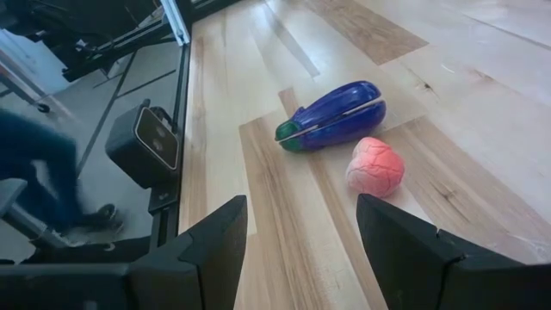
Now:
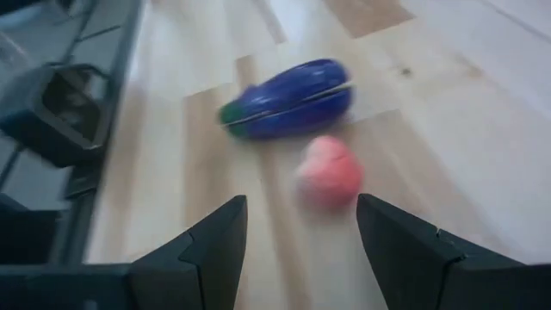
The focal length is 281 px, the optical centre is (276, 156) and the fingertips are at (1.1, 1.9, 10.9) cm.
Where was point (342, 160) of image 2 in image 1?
[386, 153]
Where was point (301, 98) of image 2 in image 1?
[342, 113]
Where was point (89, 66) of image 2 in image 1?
[159, 108]
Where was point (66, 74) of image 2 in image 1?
[152, 112]
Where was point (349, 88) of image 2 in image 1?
[381, 102]
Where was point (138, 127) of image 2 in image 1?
[204, 152]
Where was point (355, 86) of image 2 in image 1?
[384, 101]
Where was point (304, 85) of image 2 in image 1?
[343, 102]
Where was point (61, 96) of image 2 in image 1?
[151, 130]
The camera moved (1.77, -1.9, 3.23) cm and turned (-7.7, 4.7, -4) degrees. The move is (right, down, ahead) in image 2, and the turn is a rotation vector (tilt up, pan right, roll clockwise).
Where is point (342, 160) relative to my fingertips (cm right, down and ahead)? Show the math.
Match in image 1: (386, 153)
Lens distortion: small
Without the rotation = (386, 153) rotated by (7.7, -4.7, 4) degrees = (362, 122)
Shift in y = 122 - 160 = -38 px
Pixels from centre = 122 - 156 = -34 px
Depth = (focal length · move down - pixels from centre · move ahead) / shift = (281 · (-1.9) - (-34) · 3.23) / (-38) = (-533.9 - (-109.82)) / (-38) = -424.08 / (-38) = 11.2 cm
Right of the camera = (x - centre x) · depth / focal length = (342 - 276) · 11.2 / 281 = 2.6 cm
Down from the camera = (y - centre y) · depth / focal length = (160 - 156) · 11.2 / 281 = 0.2 cm
Offset = (right, down, depth) - fingertips = (2.6, 0.2, 11.2) - (1.1, 1.9, 10.9) = (1.5, -1.7, 0.3) cm
Is that point where the fingertips would close? maybe
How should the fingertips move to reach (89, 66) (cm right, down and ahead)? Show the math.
Match in image 1: (159, 108)
Lens distortion: small
Without the rotation = (159, 108) rotated by (7.7, -4.7, 4) degrees = (131, 56)
Shift in x = 131 - 89 = 42 px
Pixels from centre = 131 - 276 = -145 px
Depth = (focal length · move right - pixels from centre · move ahead) / shift = (281 · 1.77 - (-145) · 3.23) / 42 = (497.37 - (-468.35)) / 42 = 965.72 / 42 = 23.0 cm
Right of the camera ≈ -15.6 cm
Down from the camera ≈ -7.4 cm
Offset = (right, down, depth) - fingertips = (-15.6, -7.4, 23.0) - (1.1, 1.9, 10.9) = (-16.7, -9.3, 12.1) cm
Is that point where the fingertips would close? no
